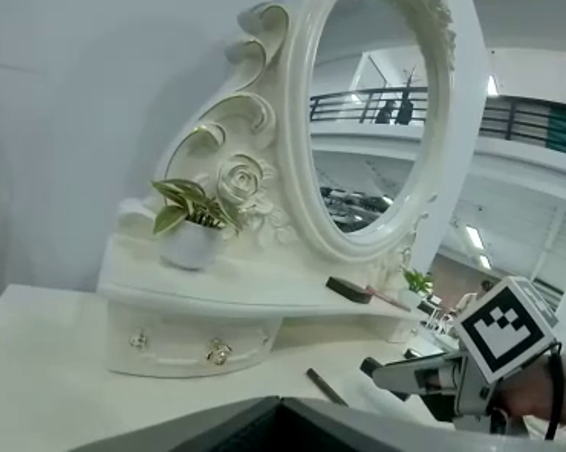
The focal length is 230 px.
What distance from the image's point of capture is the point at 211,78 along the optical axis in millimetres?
311

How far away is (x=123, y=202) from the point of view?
237 mm

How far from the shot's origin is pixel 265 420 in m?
0.07

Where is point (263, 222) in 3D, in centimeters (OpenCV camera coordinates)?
(-2.7, -0.6, 32.8)

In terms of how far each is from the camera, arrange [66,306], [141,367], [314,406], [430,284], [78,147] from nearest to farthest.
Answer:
[314,406]
[141,367]
[66,306]
[78,147]
[430,284]

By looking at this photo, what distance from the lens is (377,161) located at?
365.9cm

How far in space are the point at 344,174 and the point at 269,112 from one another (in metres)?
4.11

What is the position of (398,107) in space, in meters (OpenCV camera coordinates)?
(1.880, -2.039, 3.610)

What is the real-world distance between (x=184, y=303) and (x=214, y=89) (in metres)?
0.30

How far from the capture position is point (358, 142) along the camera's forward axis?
3.84m

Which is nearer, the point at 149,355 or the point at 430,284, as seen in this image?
the point at 149,355

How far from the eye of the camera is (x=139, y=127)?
27.7cm

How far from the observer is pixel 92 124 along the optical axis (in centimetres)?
24.5

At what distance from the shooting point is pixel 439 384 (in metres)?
0.16

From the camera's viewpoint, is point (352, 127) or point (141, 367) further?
point (352, 127)

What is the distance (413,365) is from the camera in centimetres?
18.2

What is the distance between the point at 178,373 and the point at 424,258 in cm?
85.1

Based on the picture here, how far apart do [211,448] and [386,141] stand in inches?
158.74

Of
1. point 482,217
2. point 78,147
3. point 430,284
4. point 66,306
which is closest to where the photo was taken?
point 66,306

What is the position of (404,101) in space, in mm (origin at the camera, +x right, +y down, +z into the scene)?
(1972, -2143, 3556)

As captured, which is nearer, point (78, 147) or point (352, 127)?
point (78, 147)

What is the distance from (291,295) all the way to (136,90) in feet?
1.08

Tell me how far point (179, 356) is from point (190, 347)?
0.01 meters
